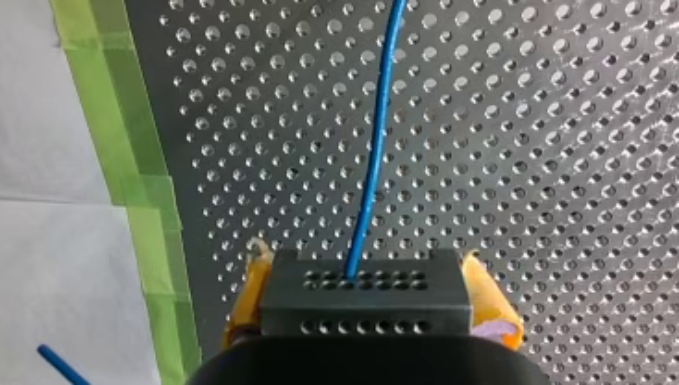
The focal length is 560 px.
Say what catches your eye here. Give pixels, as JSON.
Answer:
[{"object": "blue cable", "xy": [378, 149]}, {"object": "black connector block", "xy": [363, 304]}]

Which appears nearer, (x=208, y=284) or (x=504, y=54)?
(x=504, y=54)

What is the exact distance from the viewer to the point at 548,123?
1.201 feet

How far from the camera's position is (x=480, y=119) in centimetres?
37.1

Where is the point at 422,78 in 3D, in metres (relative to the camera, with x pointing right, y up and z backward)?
(0.054, 0.074, -0.363)

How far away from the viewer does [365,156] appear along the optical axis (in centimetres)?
39.3

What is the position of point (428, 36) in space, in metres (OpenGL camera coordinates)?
(0.056, 0.098, -0.351)

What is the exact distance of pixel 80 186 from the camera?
17.02 inches

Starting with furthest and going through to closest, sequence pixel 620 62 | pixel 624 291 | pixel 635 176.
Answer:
pixel 624 291 → pixel 635 176 → pixel 620 62

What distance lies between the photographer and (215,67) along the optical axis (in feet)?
1.24

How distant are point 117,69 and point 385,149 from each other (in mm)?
191

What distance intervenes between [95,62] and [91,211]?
0.12 meters

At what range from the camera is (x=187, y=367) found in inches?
19.80

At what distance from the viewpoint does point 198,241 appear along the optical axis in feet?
1.45

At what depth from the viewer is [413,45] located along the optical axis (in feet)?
1.16

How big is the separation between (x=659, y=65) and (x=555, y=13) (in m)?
0.07

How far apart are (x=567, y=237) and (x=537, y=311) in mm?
70

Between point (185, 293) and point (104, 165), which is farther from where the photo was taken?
point (185, 293)
